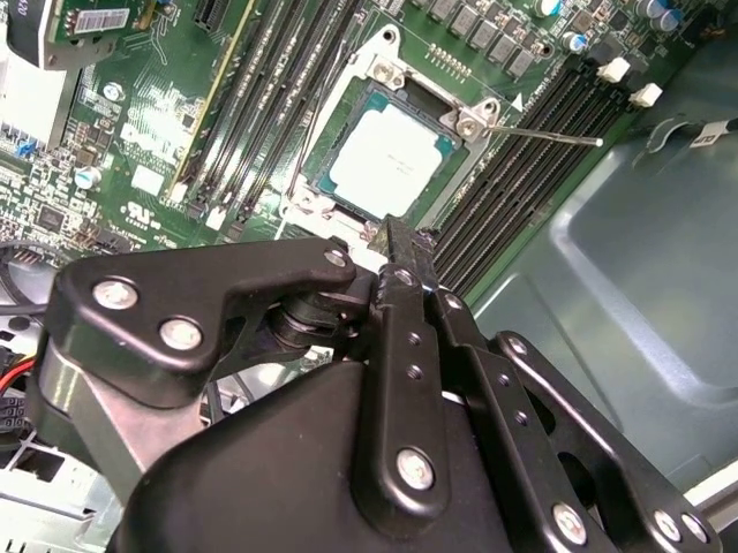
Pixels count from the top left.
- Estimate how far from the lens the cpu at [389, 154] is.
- 21.1 cm
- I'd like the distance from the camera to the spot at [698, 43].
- 19.9 cm
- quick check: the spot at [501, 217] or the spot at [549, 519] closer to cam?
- the spot at [549, 519]
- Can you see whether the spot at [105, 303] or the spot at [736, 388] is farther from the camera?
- the spot at [736, 388]
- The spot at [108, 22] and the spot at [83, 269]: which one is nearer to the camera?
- the spot at [83, 269]
